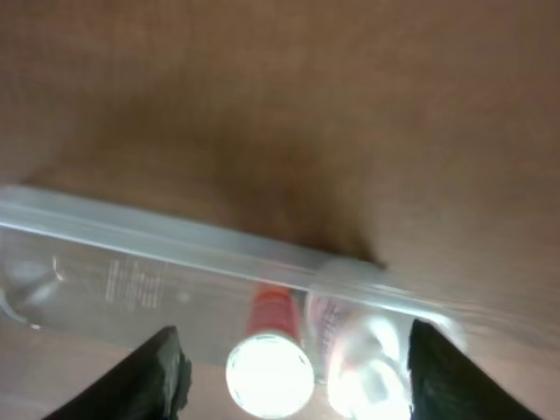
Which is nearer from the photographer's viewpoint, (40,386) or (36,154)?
(36,154)

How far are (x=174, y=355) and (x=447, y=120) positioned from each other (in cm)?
25.9

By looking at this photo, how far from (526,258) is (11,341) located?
0.413m

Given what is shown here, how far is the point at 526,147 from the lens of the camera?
0.908ft

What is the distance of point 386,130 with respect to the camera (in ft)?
0.896

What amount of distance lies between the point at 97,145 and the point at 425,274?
0.868 feet

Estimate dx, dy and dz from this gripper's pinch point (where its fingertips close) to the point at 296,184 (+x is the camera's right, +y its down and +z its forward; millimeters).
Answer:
(13, -53, 185)

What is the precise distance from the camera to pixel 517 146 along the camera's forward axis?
0.907 feet

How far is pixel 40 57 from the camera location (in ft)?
0.863

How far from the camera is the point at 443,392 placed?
0.068 metres

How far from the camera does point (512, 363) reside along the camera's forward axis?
1.012 ft

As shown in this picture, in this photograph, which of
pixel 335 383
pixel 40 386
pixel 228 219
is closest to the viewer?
pixel 335 383

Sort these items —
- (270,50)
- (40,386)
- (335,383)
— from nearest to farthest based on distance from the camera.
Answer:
(335,383) → (270,50) → (40,386)

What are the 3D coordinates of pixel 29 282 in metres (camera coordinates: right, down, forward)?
(-0.194, 0.056, 0.291)

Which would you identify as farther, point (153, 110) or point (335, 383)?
point (153, 110)

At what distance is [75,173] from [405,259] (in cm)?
25.6

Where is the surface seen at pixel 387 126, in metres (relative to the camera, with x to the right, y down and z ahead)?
(0.078, -0.060, 0.273)

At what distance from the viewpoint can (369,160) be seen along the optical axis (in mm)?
277

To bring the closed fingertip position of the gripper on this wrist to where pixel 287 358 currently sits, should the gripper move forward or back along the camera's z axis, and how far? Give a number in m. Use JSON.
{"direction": "forward", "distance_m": 0.055}

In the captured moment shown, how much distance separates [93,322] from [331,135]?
0.234 m

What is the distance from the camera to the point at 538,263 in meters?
0.292

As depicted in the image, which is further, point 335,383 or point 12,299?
point 12,299

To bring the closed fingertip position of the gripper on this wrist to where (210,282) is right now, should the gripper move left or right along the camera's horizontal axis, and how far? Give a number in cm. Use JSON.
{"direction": "left", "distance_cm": 5.3}

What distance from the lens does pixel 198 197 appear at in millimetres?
281

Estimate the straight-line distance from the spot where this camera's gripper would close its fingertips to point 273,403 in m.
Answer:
0.074

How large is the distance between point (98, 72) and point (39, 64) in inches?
1.66

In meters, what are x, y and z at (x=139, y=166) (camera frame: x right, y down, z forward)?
(-0.103, -0.032, 0.276)
